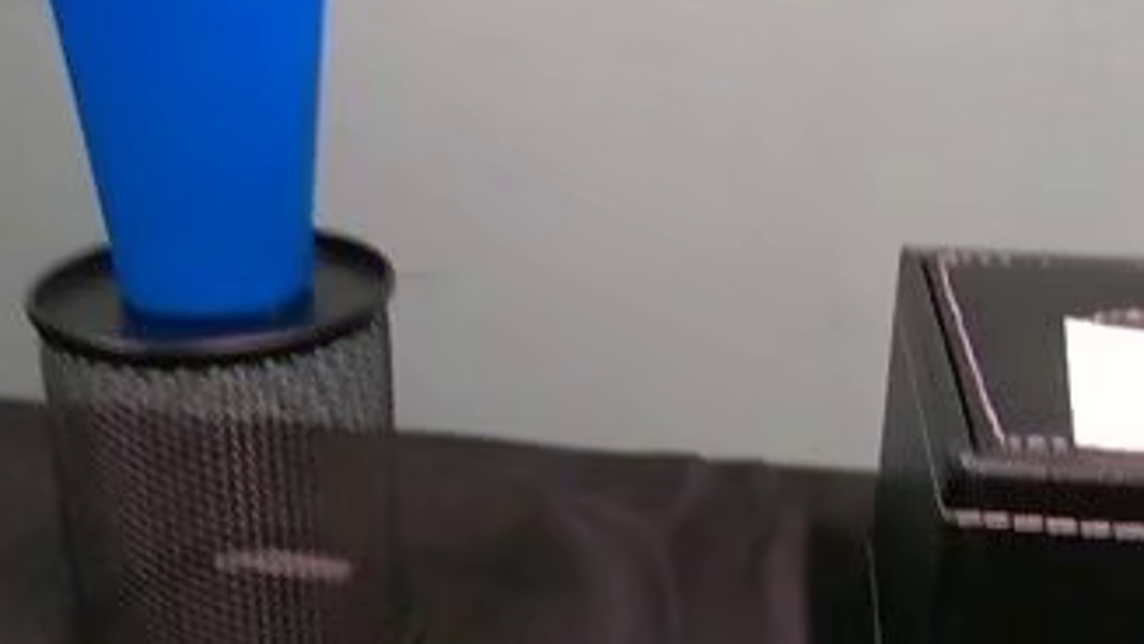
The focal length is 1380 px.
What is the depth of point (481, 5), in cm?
72.1
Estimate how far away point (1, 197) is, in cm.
81.5
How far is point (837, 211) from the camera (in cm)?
72.7
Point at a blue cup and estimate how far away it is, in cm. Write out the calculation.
Pixel: (183, 19)
Edges: (82, 120), (316, 120)
Size in the image = 316 - 82 = 234 px
Actual size: about 4.9 cm
Distance = focal length * actual size / size in the image = 1380 * 4.9 / 234 = 28.9 cm
